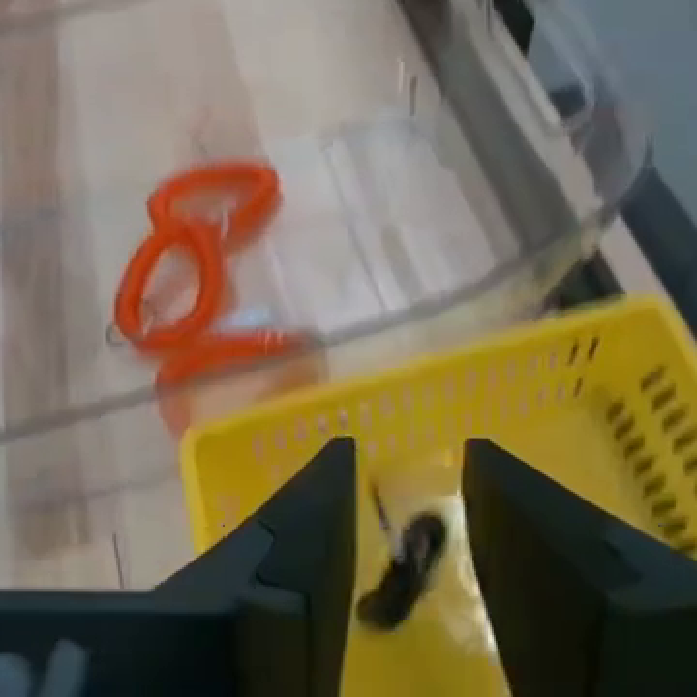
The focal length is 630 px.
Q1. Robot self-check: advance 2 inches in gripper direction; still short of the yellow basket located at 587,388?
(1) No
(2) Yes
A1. 2

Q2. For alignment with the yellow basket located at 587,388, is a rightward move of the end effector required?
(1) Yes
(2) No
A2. 1

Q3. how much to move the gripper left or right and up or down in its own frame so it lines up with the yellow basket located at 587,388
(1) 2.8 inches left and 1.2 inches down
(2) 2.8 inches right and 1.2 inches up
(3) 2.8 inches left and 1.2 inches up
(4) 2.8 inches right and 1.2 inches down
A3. 4

